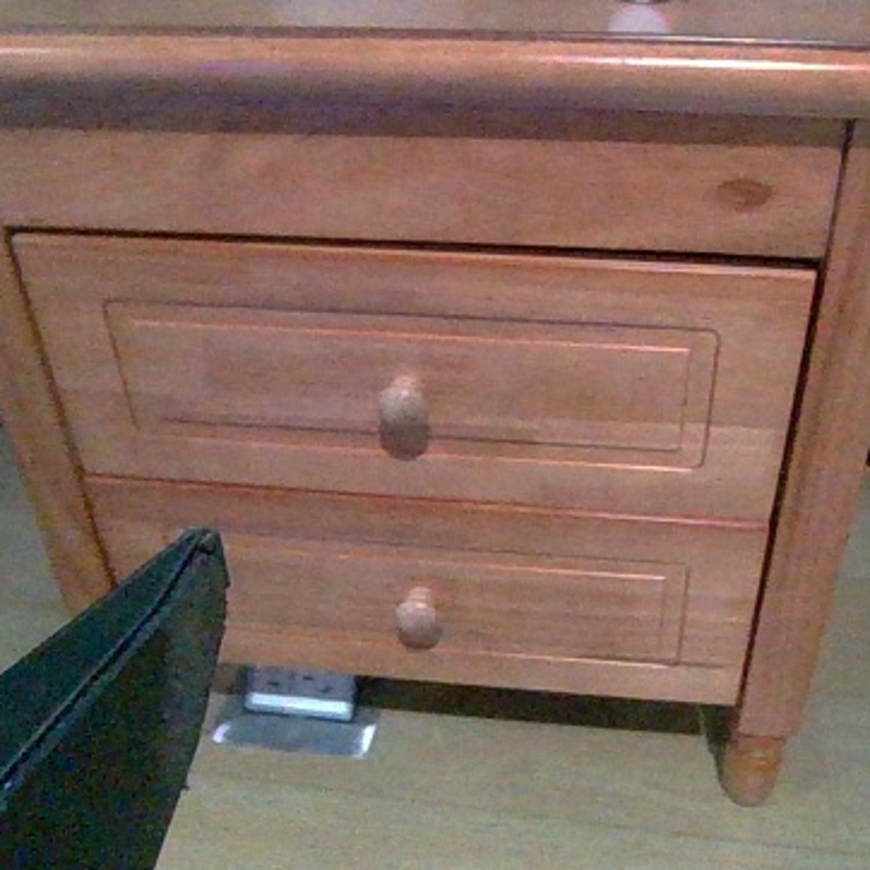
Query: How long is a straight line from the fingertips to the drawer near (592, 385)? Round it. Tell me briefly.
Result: It's 36 centimeters.
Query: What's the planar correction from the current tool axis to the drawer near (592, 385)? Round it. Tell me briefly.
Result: You'd move 2 centimeters right and 17 centimeters down.
